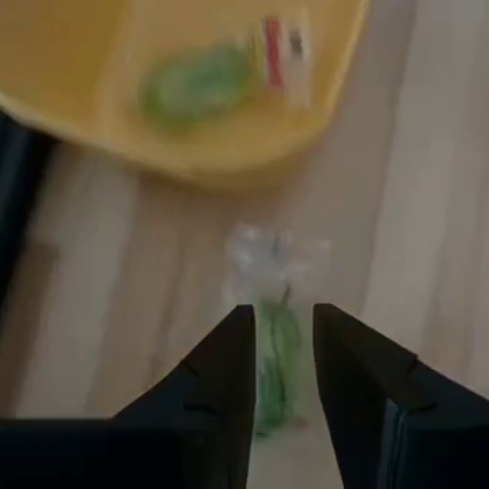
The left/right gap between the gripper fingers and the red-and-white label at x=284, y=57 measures 0.3 in right.
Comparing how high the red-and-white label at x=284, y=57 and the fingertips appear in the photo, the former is higher.
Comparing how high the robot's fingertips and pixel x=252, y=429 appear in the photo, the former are higher.
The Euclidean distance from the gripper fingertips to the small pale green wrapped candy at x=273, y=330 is 1.8 in.
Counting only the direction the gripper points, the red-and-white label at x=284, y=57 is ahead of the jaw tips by 3.6 in.
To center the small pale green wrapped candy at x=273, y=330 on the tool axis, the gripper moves 0.1 in right and 0.9 in down.
